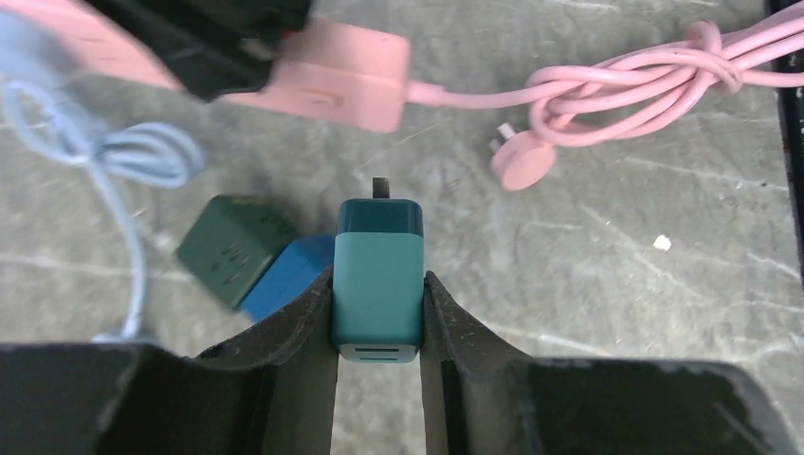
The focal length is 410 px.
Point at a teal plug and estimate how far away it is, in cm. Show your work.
Position in the image: (377, 252)
Edges: (334, 269), (424, 271)
Span in the image = √((424 − 334)² + (271 − 269)²) = 90 px
Actual span ≈ 2.6 cm
Distance = focal length × actual span / span in the image = 410 × 2.6 / 90 = 11.8 cm
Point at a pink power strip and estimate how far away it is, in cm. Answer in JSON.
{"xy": [332, 80], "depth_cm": 17.6}
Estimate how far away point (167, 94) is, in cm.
31.7
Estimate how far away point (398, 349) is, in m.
0.11
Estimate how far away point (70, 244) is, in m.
0.34
